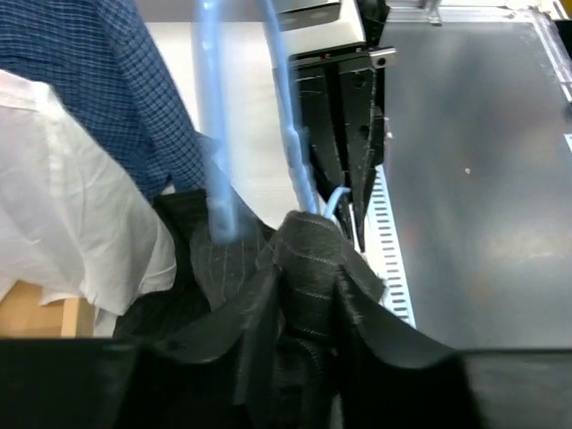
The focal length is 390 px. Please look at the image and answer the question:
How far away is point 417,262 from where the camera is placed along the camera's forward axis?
0.554 meters

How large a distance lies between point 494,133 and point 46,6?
65.2cm

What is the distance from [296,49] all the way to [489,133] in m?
0.544

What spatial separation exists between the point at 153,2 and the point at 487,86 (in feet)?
2.111

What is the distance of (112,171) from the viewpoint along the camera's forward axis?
0.287 m

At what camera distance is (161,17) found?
0.758 meters

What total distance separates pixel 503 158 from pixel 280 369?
64.8 cm

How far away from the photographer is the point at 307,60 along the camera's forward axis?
0.247 m

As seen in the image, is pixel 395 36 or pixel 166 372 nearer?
pixel 166 372

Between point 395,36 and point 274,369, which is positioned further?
point 395,36

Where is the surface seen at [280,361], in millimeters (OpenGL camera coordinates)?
(-2, -49, -129)

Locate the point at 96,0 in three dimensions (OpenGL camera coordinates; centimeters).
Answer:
(-15.0, 17.0, -31.5)

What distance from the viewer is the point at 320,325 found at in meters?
0.130

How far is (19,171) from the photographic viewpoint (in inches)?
9.70

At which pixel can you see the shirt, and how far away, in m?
(309, 258), 0.134 m

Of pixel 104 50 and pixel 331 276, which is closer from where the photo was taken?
pixel 331 276

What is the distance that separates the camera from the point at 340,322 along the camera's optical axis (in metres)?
0.108

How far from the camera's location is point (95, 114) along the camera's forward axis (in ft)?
1.488
